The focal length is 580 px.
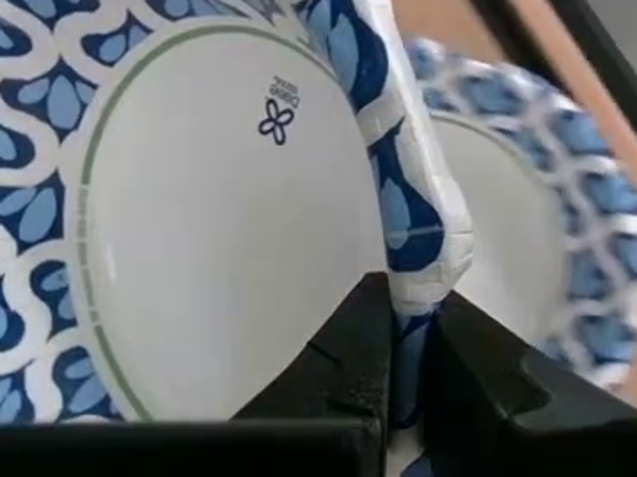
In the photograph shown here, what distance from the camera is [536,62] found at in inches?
11.37

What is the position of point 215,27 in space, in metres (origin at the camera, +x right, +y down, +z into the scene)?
(-0.025, -0.051, 0.140)

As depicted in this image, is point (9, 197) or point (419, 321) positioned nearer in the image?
point (419, 321)

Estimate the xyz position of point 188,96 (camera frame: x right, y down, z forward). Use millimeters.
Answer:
(-33, -37, 151)

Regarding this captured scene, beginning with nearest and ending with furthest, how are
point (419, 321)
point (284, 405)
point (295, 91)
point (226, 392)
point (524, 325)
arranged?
point (284, 405)
point (419, 321)
point (295, 91)
point (226, 392)
point (524, 325)

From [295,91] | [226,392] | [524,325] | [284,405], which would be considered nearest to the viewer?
[284,405]

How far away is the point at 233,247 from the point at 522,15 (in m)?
0.220

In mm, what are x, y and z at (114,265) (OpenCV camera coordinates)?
(-58, 7, 171)

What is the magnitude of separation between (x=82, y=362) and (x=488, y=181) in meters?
0.177

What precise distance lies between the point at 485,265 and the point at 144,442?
24.0 cm

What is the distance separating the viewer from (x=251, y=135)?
145 millimetres

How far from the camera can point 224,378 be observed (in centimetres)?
16.2

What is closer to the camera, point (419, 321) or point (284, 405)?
point (284, 405)

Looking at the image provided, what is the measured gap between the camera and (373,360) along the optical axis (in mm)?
72

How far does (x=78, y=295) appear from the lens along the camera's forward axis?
172 millimetres

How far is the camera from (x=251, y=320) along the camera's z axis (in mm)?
157

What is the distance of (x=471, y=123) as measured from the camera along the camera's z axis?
250 mm

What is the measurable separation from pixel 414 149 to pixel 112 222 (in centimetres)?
11.3

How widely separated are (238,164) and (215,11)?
0.037 meters

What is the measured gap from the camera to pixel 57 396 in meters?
0.166

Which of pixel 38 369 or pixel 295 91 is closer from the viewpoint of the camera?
pixel 295 91

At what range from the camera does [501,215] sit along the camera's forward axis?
256 mm
